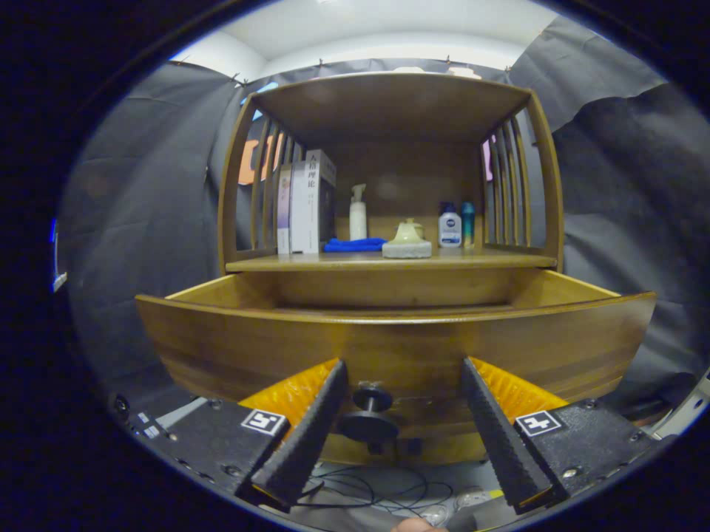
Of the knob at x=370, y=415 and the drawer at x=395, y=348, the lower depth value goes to the knob.
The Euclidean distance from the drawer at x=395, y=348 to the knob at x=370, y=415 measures 51 millimetres.
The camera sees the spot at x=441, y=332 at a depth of 129 millimetres.
